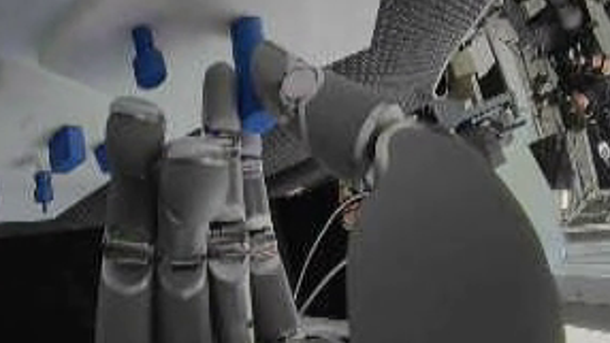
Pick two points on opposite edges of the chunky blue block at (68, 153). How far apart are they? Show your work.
True size ≈ 2.0 cm
Opposite edges: (68, 126), (68, 171)
Apparent size = 171 - 126 = 45 px
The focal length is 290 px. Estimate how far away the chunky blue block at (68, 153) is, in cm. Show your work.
Distance from the camera = focal length * true size / apparent size = 290 * 2.0 / 45 = 12.9 cm
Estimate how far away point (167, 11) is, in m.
0.103
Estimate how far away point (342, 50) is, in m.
0.214
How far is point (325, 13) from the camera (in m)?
0.160
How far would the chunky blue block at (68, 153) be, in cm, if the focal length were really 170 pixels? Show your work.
Distance from the camera = focal length * true size / apparent size = 170 * 2.0 / 45 = 7.6 cm
